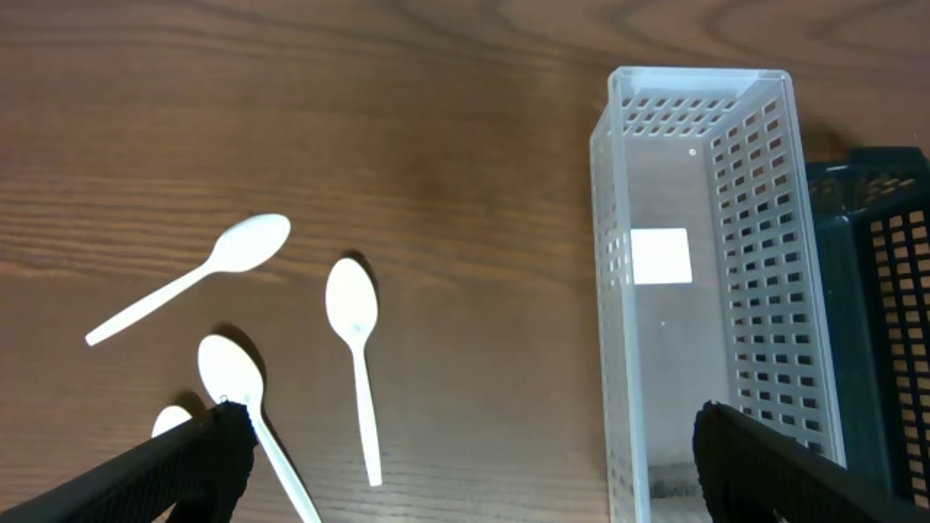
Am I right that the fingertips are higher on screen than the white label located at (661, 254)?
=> no
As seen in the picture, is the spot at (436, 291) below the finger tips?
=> no
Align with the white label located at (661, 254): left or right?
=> right
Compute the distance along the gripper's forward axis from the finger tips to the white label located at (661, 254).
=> 27.9 centimeters
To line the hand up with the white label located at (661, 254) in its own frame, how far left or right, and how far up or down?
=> right by 15.8 centimeters, down by 9.3 centimeters
